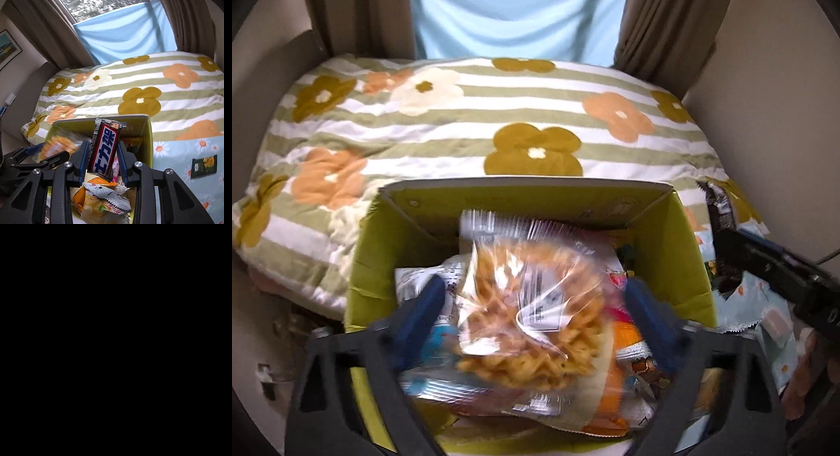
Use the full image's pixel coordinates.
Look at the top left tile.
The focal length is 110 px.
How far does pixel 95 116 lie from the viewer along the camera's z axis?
2.315 ft

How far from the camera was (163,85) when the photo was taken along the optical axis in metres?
0.629

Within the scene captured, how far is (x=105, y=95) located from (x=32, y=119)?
2.654 feet

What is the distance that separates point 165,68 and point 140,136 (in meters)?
0.693

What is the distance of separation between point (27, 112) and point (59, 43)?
94.6cm

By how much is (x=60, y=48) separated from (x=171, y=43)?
4.502 ft

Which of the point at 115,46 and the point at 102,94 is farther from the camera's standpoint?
the point at 115,46

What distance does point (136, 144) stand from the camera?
25.2cm

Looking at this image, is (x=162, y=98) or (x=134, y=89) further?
(x=134, y=89)

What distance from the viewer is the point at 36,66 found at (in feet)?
3.393

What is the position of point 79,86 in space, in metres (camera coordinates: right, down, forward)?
(-0.318, -0.261, 0.993)

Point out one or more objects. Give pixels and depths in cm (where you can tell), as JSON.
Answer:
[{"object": "dark green flat packet", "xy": [204, 166]}, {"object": "light-blue daisy-print cloth", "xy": [188, 151], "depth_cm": 22.6}, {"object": "red-and-blue label", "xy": [104, 148], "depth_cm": 11.2}]

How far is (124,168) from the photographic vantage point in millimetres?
79

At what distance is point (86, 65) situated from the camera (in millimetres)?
1322

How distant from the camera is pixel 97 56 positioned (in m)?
1.264

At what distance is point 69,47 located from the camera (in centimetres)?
109.0

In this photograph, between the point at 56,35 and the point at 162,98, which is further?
the point at 56,35

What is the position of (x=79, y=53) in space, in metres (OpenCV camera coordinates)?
(-0.400, -0.756, 1.166)
